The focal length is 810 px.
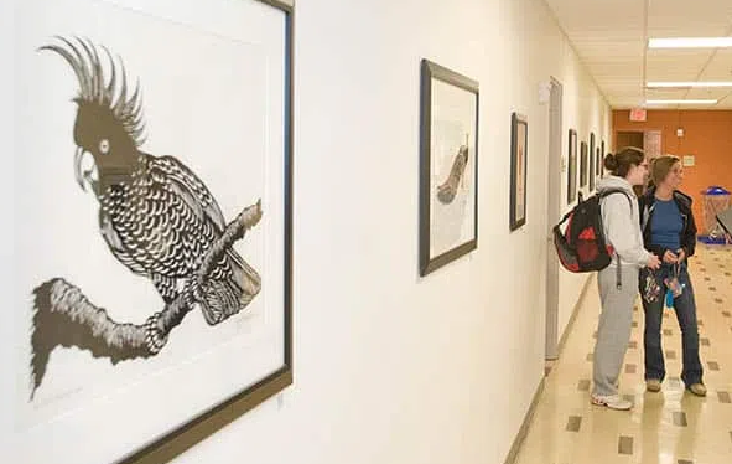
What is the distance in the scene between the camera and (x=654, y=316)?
5647 mm

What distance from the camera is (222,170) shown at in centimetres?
132

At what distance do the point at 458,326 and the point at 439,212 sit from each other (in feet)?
2.02

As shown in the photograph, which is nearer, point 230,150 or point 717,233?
point 230,150

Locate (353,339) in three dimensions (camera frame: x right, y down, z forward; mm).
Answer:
(-30, 263, 2030)

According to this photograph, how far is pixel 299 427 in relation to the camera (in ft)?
5.68

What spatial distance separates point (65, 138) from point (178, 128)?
9.7 inches

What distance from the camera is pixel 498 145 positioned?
386 centimetres

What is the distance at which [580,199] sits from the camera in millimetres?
8414

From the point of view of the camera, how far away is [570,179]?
7968mm

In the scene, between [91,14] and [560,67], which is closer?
[91,14]

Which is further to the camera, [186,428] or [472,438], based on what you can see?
[472,438]

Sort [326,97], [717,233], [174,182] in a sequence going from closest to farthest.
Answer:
[174,182] < [326,97] < [717,233]

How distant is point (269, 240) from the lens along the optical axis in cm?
150

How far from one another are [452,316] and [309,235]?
1427 millimetres

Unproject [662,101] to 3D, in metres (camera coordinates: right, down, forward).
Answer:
(5.62, -2.48, 15.11)

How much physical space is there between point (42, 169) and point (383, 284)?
4.52ft

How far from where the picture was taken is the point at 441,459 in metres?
2.95

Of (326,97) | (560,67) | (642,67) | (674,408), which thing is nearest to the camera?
(326,97)

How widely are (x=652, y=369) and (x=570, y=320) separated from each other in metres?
2.29

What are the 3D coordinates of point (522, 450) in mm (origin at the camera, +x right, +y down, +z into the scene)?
(902, 1258, 4732)

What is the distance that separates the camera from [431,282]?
2.73 metres

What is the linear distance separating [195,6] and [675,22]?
574cm
